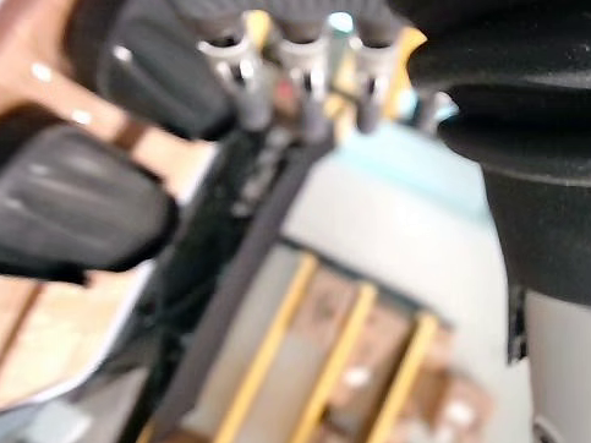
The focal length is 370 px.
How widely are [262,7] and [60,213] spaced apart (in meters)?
0.37

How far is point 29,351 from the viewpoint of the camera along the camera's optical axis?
1.547 ft

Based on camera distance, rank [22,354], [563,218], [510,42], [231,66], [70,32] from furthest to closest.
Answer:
[22,354] > [70,32] > [231,66] > [563,218] > [510,42]

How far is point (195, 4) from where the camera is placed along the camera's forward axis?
3.80 inches

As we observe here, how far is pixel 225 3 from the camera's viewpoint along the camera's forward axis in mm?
95

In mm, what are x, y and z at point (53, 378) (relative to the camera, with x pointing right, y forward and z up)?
(-325, 541, -212)

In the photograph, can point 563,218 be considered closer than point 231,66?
Yes

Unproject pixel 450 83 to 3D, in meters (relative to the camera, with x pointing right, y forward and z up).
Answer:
(0.031, 0.070, 0.027)

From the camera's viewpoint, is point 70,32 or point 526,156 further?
point 70,32

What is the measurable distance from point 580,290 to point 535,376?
48 millimetres

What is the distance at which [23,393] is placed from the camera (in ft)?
1.63

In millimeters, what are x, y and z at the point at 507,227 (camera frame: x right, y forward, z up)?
(52, 87, -1)

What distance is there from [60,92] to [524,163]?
14.69 inches

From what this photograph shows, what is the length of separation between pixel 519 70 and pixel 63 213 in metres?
0.43

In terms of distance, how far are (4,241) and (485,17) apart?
0.41 m

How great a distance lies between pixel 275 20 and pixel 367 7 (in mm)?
28

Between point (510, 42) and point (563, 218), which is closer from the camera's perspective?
point (510, 42)

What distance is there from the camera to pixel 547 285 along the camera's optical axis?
0.283ft

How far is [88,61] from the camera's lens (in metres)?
0.32

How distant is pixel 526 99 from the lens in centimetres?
6.2

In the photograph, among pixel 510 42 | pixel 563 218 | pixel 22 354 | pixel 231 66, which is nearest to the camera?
pixel 510 42

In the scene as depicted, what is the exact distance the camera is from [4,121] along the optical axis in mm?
300

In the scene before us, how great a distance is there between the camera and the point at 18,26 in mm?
282
